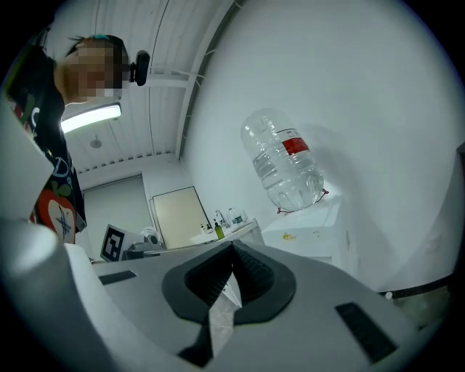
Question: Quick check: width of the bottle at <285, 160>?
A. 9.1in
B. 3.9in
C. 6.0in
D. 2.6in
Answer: A. 9.1in

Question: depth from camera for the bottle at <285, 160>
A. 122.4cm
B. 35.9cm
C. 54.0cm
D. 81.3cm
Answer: B. 35.9cm

